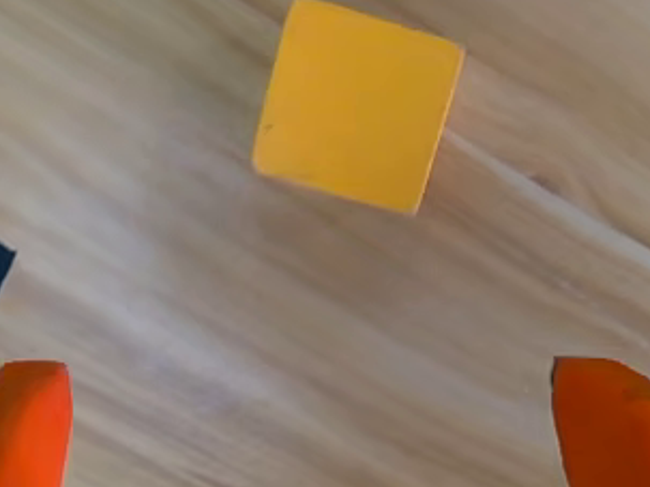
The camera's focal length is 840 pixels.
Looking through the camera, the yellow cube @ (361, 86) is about 7.2 inches away.
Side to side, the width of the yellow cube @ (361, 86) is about 1.5 inches.
